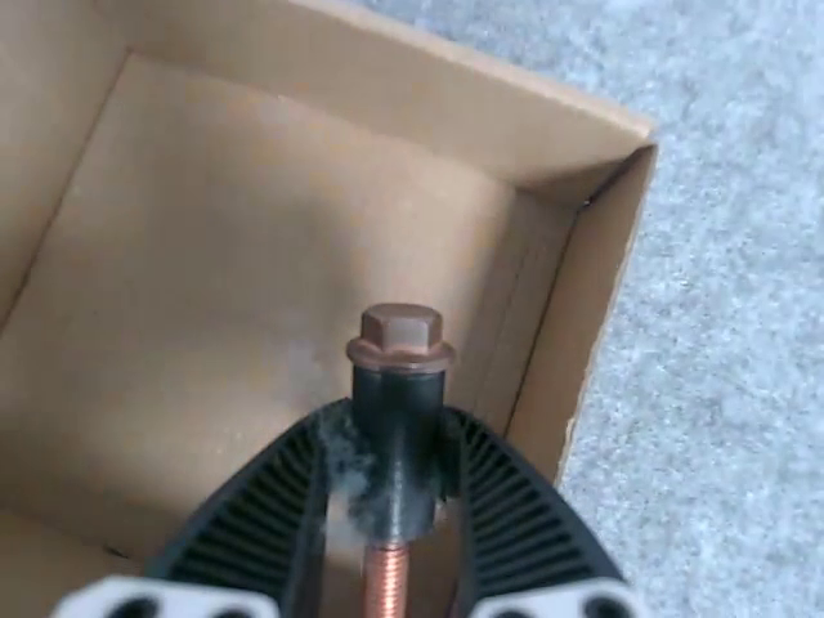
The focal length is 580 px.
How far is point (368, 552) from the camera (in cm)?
11.8
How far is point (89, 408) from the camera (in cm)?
17.3
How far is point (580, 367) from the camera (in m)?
0.143
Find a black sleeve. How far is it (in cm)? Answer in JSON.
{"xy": [393, 478], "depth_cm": 10.8}
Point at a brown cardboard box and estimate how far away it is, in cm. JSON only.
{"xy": [567, 129], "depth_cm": 14.9}
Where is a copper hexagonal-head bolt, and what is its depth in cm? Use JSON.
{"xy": [401, 337], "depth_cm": 10.9}
